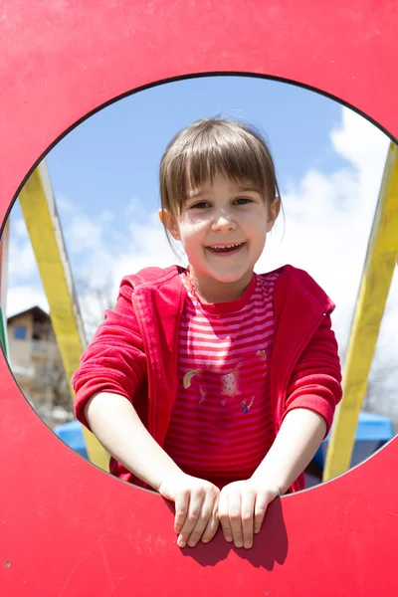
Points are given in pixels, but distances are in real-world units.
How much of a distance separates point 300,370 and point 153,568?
0.40 m

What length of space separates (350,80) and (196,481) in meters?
0.53

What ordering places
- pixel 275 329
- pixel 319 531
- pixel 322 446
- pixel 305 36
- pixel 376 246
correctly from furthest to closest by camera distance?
pixel 322 446
pixel 376 246
pixel 275 329
pixel 305 36
pixel 319 531

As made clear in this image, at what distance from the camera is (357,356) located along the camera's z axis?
1.77 meters

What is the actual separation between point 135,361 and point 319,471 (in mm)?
1970

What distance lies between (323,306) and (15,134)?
520 mm

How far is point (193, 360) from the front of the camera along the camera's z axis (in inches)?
46.9

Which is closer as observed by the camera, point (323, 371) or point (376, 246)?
point (323, 371)

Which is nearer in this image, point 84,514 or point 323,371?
point 84,514

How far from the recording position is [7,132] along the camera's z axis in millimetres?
958

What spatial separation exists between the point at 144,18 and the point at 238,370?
1.79 ft

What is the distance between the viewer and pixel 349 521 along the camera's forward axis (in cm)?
81

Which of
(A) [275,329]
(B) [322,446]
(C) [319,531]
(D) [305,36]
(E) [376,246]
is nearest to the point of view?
(C) [319,531]

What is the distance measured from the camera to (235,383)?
3.92 ft

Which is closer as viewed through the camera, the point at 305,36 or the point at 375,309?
the point at 305,36

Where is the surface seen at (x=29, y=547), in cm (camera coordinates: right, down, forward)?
(-19, 27, 82)

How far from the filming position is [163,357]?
114 cm

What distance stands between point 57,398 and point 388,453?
9293mm

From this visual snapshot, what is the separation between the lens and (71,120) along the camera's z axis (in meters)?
0.96

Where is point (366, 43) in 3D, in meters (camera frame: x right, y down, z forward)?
(0.22, -0.33, 0.96)

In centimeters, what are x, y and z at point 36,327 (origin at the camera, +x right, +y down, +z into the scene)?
(-238, 43, 1088)

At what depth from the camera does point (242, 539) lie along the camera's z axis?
2.62 feet

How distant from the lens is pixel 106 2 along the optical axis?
3.29 ft
